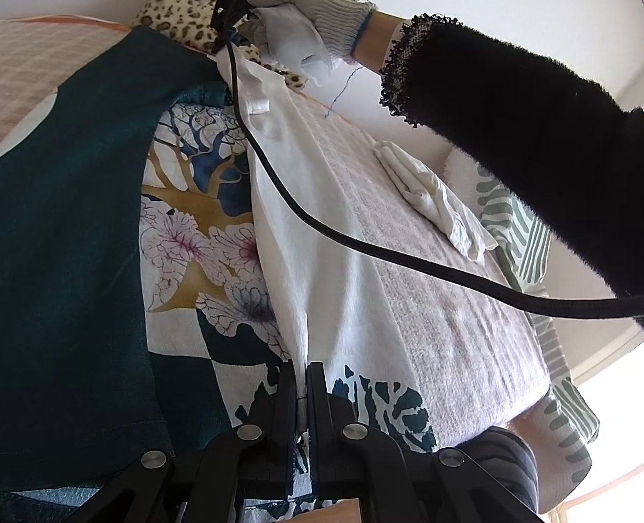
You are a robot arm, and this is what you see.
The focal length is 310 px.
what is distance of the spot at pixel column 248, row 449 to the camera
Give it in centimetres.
Approx. 6.6 cm

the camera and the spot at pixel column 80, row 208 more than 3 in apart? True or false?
True

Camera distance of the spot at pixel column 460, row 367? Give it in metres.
Approx. 0.239 m

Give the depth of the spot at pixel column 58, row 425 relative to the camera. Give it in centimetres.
Approx. 5.9 cm

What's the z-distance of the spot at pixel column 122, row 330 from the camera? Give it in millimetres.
Approx. 93 mm

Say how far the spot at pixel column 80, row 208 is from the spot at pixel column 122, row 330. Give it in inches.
Approx. 2.6 in

